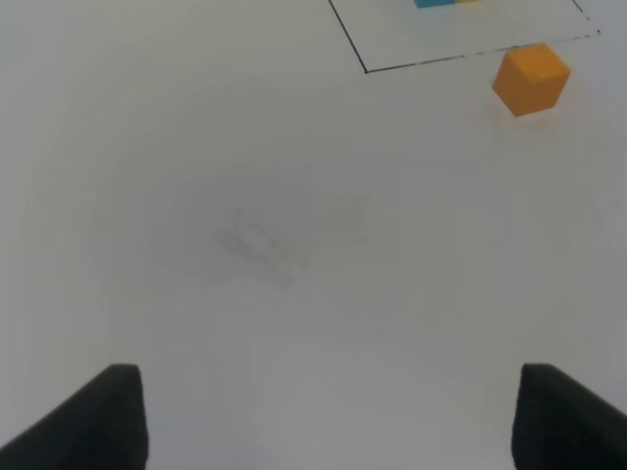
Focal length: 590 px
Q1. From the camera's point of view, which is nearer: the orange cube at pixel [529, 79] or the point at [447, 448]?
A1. Pretty sure it's the point at [447, 448].

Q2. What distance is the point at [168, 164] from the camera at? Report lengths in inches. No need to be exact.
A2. 18 inches from the camera.

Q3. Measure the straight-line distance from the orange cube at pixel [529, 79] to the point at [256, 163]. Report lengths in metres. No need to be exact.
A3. I'd say 0.22 metres.

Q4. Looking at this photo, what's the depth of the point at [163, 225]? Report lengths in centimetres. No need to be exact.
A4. About 42 centimetres from the camera.

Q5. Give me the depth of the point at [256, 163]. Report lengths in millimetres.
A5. About 456 millimetres from the camera.

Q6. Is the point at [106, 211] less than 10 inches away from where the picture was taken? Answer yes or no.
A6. No.

